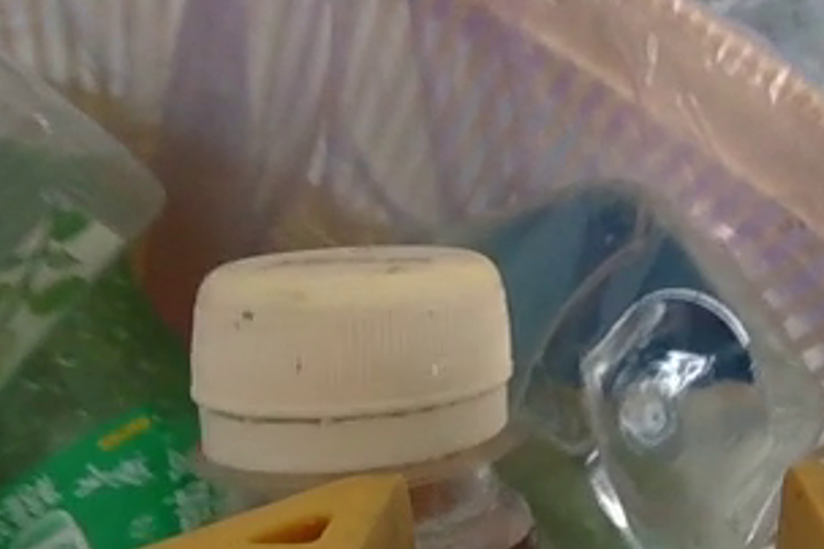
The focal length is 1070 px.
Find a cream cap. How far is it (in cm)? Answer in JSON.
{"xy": [344, 357], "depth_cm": 9.9}
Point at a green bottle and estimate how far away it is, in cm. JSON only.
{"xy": [72, 476], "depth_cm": 18.9}
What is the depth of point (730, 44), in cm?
15.3
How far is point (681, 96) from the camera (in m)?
0.158
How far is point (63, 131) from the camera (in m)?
0.162
